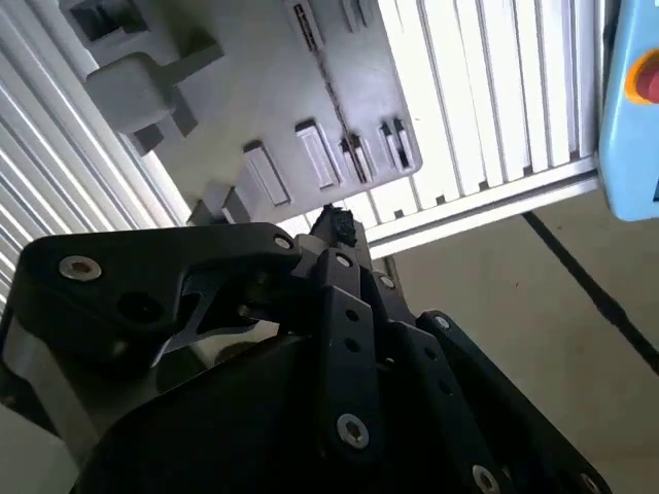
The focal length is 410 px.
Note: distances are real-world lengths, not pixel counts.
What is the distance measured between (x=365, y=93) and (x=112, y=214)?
254 millimetres

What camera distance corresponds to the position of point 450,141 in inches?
13.56

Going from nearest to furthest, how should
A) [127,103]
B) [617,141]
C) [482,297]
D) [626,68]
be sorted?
[127,103], [626,68], [617,141], [482,297]

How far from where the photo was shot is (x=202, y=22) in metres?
0.289

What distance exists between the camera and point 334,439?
0.196 ft

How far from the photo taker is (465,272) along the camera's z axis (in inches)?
56.08

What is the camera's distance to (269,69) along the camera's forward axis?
1.002 ft

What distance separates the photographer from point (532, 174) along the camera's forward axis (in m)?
0.363

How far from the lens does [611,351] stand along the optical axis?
164.0 cm

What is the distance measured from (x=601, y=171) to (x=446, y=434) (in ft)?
1.138

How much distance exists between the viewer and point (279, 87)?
1.024 ft

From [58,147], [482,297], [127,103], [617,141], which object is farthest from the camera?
[482,297]

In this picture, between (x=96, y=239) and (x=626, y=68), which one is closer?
(x=96, y=239)

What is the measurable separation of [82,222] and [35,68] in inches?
5.36

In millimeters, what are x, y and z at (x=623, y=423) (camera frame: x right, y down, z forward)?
(1401, 843, 1914)

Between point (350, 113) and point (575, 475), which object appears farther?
point (350, 113)

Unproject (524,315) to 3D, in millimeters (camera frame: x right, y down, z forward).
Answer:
(748, 264, 1544)

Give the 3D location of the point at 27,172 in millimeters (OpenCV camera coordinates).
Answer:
(-264, -65, 353)

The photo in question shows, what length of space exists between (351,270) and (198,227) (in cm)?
4.3

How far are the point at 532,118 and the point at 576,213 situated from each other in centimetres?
111.9

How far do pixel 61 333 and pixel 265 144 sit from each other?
0.944 feet

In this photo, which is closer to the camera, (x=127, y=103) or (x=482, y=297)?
(x=127, y=103)

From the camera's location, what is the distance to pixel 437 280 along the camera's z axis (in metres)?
1.442
